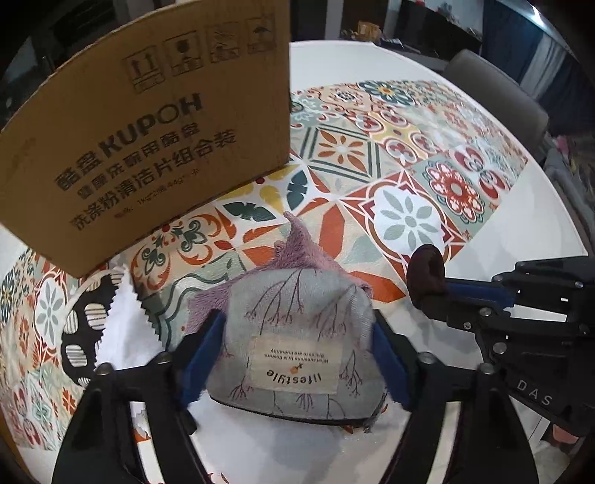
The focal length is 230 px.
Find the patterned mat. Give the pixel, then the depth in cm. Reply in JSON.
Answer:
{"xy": [408, 223], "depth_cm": 17.7}

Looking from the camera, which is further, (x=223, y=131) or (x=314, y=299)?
(x=223, y=131)

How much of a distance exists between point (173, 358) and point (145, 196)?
0.384 ft

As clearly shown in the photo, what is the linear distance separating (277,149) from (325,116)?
0.386 feet

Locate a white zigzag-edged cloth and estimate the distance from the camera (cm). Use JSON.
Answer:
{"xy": [123, 319], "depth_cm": 10.4}

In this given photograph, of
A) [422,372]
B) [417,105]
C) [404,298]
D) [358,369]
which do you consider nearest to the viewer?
[422,372]

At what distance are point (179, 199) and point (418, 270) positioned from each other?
0.558ft

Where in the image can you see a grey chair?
(494, 82)

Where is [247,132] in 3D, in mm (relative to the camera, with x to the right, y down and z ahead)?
(-33, -83, 139)

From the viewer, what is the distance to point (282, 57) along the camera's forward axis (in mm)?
99

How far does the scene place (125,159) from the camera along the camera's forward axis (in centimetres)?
10.1

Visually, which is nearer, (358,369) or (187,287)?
(358,369)

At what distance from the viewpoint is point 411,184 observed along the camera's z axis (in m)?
0.197

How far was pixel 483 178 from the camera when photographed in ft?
0.702

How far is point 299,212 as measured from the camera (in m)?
0.178

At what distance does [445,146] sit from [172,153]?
0.309 m

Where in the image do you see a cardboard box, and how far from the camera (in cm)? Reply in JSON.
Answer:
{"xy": [149, 149], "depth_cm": 10.7}

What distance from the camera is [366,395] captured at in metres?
0.096

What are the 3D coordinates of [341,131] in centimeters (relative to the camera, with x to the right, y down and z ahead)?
(5.2, -13.6, 22.6)

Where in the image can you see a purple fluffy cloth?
[298, 249]

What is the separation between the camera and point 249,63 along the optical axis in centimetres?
9.4

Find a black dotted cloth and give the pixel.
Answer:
(81, 324)

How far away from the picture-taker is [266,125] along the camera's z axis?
143 millimetres
